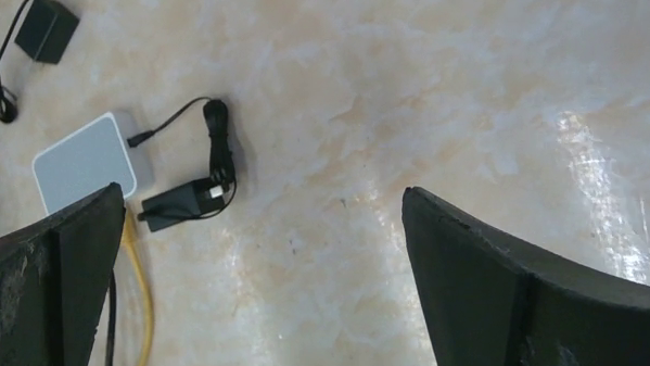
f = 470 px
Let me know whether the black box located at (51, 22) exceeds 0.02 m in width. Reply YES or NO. YES
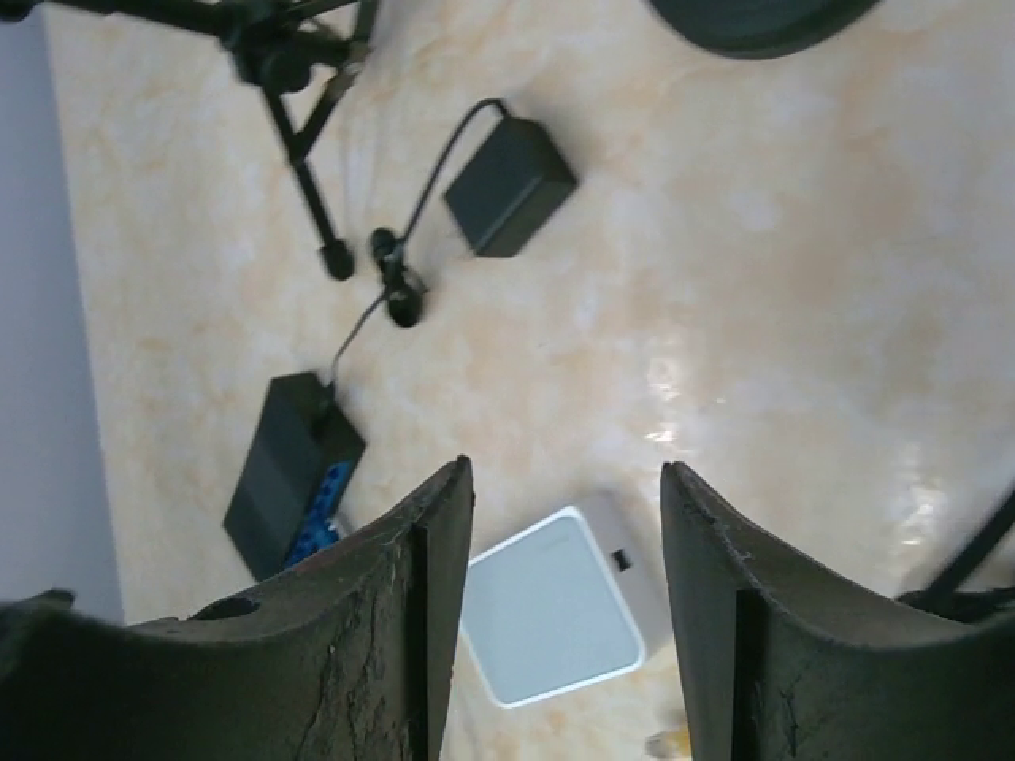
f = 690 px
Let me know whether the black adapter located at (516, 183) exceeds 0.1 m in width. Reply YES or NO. NO
